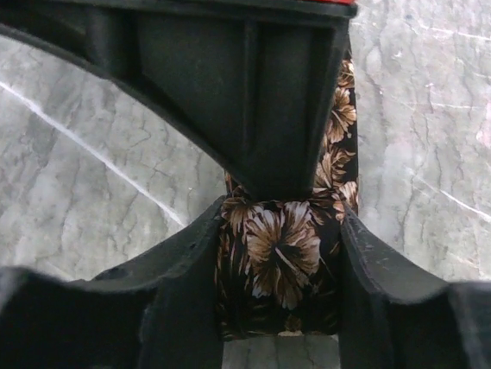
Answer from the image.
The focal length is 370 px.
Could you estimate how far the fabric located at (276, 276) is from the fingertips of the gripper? I estimate 0.039m.
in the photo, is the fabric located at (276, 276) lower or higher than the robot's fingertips The fabric located at (276, 276) is lower in the photo.
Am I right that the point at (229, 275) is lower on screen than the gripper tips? Yes.
